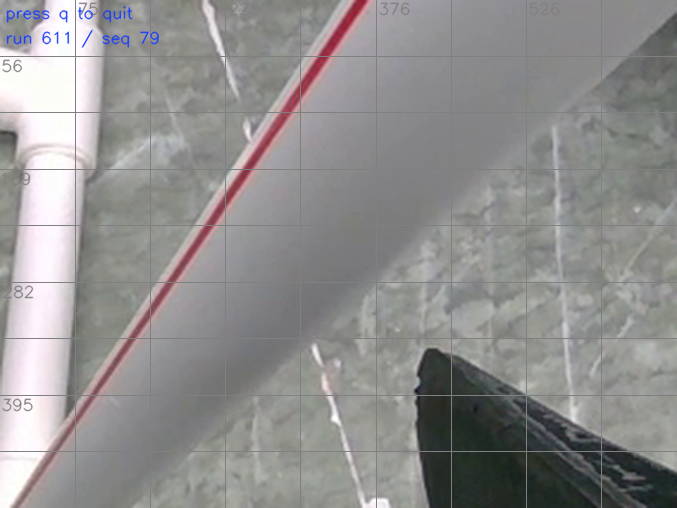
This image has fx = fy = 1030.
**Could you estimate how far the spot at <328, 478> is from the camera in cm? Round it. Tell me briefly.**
The spot at <328, 478> is at a depth of 43 centimeters.

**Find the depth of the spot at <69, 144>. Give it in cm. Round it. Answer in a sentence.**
In this image, the depth of the spot at <69, 144> is roughly 41 centimeters.

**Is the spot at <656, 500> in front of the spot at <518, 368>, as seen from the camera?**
Yes

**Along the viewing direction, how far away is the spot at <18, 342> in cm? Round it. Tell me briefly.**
The depth at the spot at <18, 342> is 37 centimeters.

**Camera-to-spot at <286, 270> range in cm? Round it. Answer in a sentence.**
The camera is separated from the spot at <286, 270> by 14 centimeters.

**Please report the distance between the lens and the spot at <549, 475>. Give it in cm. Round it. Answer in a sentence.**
Along the camera's viewing axis, the spot at <549, 475> is 11 centimeters out.

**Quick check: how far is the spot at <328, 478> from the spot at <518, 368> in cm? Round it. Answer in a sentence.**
Measured in 3D, the distance from the spot at <328, 478> to the spot at <518, 368> is 12 centimeters.

